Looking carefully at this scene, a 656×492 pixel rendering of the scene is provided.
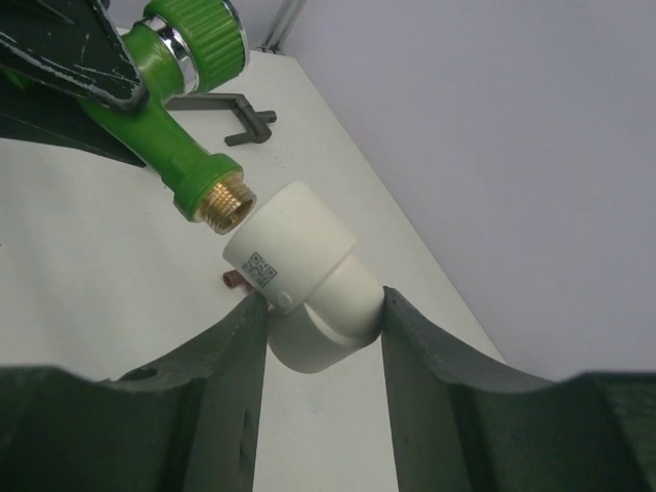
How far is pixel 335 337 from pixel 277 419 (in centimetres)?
32.5

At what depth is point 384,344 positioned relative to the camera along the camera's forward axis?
134 millimetres

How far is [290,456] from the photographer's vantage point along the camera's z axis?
1.329 feet

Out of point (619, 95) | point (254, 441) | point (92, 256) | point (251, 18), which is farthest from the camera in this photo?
point (251, 18)

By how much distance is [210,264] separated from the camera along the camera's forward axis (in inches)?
18.47

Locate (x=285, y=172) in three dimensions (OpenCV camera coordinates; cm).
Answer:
(-6.9, -12.4, 63.3)

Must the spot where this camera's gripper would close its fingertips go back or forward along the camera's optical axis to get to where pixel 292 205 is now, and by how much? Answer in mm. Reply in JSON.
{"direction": "back", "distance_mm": 19}

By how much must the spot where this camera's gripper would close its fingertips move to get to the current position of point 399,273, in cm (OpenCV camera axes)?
(11.8, 1.9, 51.8)

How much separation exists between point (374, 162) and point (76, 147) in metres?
0.670

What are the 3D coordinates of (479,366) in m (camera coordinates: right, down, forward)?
(0.030, 0.023, 0.080)

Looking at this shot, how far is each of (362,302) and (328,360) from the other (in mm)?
27

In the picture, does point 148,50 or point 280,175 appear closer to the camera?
point 148,50

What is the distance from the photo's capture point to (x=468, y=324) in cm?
70.5

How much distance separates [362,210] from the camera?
69.9cm

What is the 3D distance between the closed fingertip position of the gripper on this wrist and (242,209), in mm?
45

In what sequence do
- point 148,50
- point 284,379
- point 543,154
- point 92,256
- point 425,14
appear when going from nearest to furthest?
point 148,50
point 92,256
point 284,379
point 543,154
point 425,14

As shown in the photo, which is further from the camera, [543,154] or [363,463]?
[543,154]

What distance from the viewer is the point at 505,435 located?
53mm

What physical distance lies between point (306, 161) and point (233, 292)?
30.4cm

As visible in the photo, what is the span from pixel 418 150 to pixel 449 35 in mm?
186

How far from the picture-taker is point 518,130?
60.2 centimetres

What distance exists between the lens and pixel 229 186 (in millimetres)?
144

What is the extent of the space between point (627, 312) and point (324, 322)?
2.007 feet

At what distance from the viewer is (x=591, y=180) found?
556mm

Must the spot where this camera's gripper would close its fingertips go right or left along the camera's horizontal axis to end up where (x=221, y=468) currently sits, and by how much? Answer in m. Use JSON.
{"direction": "left", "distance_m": 0.020}

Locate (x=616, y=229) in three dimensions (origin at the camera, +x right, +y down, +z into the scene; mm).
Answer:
(400, -30, 550)

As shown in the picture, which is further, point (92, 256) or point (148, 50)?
point (92, 256)
